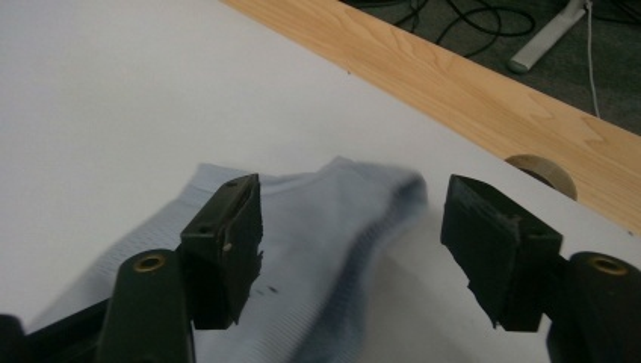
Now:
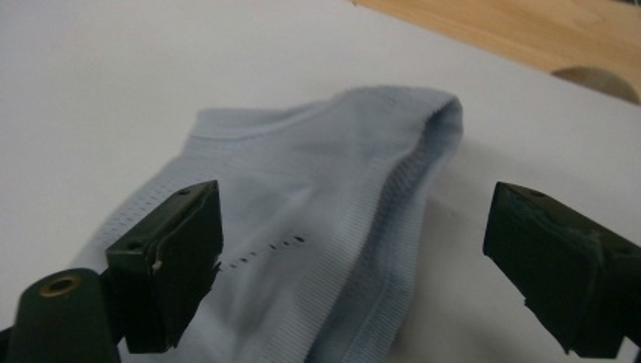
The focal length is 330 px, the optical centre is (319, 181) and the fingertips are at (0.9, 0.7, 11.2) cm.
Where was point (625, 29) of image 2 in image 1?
[568, 128]
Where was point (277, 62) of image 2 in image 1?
[272, 120]
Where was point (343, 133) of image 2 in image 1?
[324, 198]
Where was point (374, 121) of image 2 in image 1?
[352, 191]
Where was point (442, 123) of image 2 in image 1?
[409, 194]
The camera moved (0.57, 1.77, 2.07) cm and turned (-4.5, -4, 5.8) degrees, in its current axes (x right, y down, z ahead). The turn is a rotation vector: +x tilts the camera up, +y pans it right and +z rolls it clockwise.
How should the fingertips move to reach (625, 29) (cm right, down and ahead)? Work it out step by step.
Same point in image 1: (568, 128)
Lens distortion: small
Corrected for the turn = (568, 128) rotated by (4.5, 4, -5.8) degrees = (603, 69)
Shift in y = 69 - 29 = 40 px
Pixels from centre = 69 - 181 = -112 px
Depth = (focal length * move down - pixels from centre * move ahead) / shift = (330 * 1.77 - (-112) * 2.07) / 40 = (584.1 - (-231.84)) / 40 = 815.94 / 40 = 20.4 cm
Right of the camera = (x - centre x) * depth / focal length = (625 - 319) * 20.4 / 330 = 18.9 cm
Down from the camera = (y - centre y) * depth / focal length = (29 - 181) * 20.4 / 330 = -9.4 cm
From the fingertips = (right, down, depth) - fingertips = (18.9, -9.4, 20.4) - (0.9, 0.7, 11.2) = (18.0, -10.1, 9.2) cm
Between the fingers? no
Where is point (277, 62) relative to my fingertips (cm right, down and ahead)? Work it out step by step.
Same point in image 1: (272, 120)
Lens distortion: small
Corrected for the turn = (272, 120) rotated by (4.5, 4, -5.8) degrees = (287, 97)
Shift in y = 97 - 62 = 35 px
Pixels from centre = 97 - 181 = -84 px
Depth = (focal length * move down - pixels from centre * move ahead) / shift = (330 * 1.77 - (-84) * 2.07) / 35 = (584.1 - (-173.88)) / 35 = 757.98 / 35 = 21.7 cm
Right of the camera = (x - centre x) * depth / focal length = (277 - 319) * 21.7 / 330 = -2.8 cm
Down from the camera = (y - centre y) * depth / focal length = (62 - 181) * 21.7 / 330 = -7.8 cm
From the fingertips = (right, down, depth) - fingertips = (-2.8, -7.8, 21.7) - (0.9, 0.7, 11.2) = (-3.7, -8.5, 10.5) cm
Between the fingers? no
